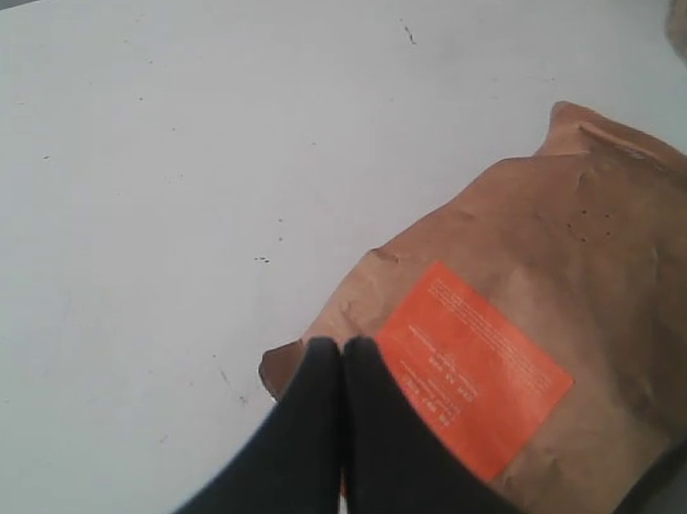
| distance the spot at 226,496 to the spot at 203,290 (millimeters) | 264 |
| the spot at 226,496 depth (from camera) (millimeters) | 70 |
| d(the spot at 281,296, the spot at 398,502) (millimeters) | 248 |
